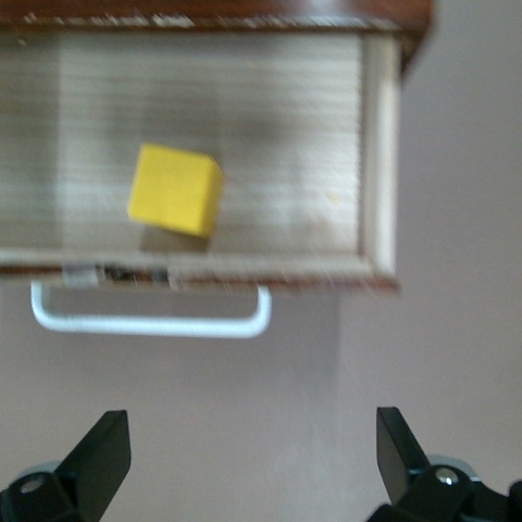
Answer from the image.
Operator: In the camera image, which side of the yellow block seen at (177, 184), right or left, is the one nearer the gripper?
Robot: Right
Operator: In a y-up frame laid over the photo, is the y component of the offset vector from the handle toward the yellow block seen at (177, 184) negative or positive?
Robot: Positive
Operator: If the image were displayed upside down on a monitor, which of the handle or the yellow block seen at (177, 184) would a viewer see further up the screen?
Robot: The handle
